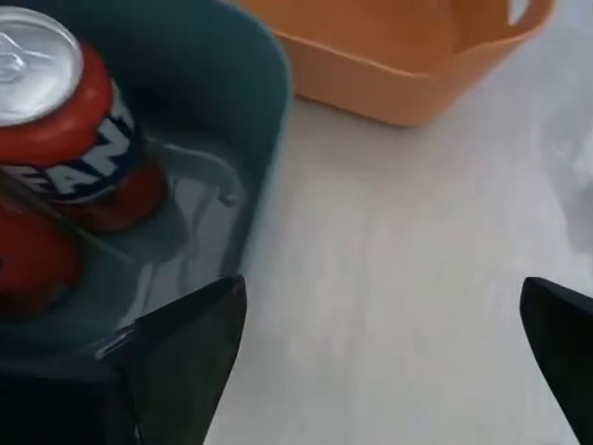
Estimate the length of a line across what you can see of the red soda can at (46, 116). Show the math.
Physical span ≈ 6.3 cm
Opposite edges: (9, 173), (92, 48)
Span in pixels = √((92 - 9)² + (173 - 48)²) = 150 px
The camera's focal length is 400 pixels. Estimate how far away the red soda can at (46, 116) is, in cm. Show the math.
Depth = focal length · physical span / span in pixels = 400 · 6.3 / 150 = 16.8 cm
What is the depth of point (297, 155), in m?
0.310
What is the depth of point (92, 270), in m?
0.253
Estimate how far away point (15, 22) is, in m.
0.161
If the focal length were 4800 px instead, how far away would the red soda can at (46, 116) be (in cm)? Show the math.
Depth = focal length · physical span / span in pixels = 4800 · 6.3 / 150 = 201.6 cm
